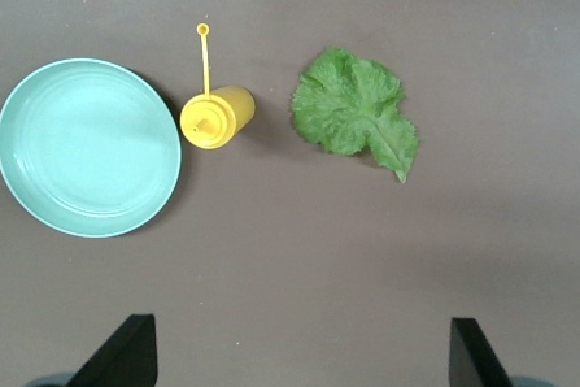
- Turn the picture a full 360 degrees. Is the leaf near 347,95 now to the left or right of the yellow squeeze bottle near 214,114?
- right
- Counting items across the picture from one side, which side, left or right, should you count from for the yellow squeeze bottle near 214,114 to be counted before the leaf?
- left
